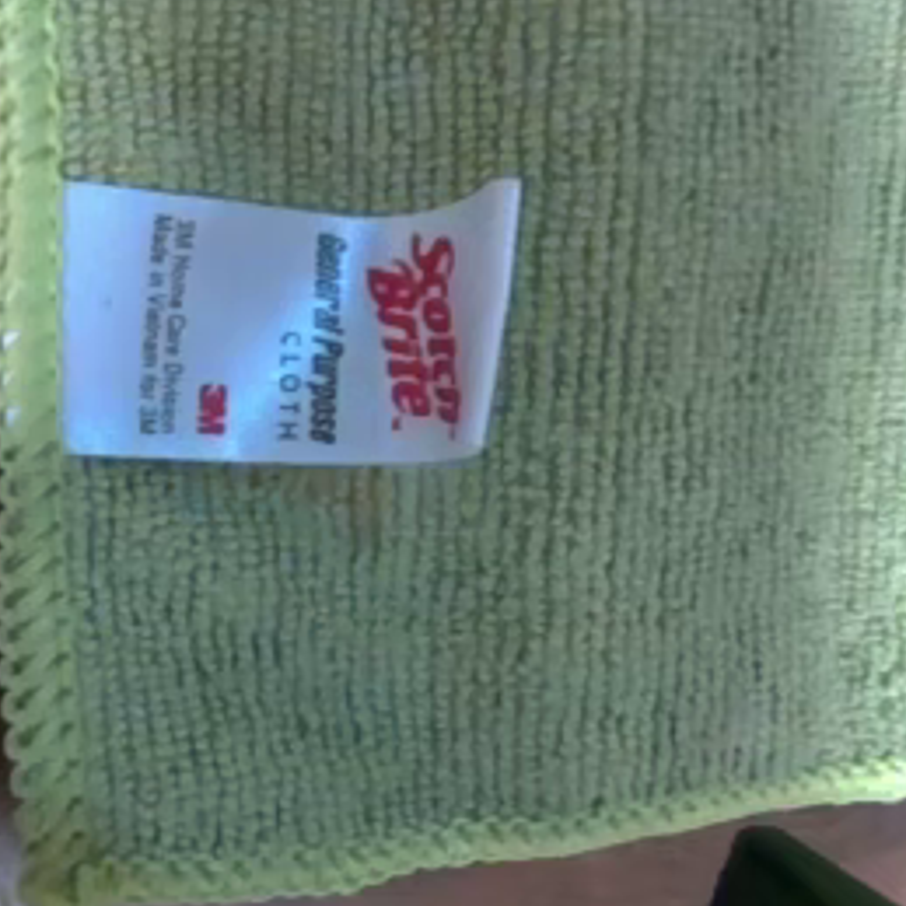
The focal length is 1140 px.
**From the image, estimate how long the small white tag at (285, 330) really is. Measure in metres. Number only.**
0.035

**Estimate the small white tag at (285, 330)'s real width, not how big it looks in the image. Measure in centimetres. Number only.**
2.0

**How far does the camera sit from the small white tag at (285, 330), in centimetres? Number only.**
9.1

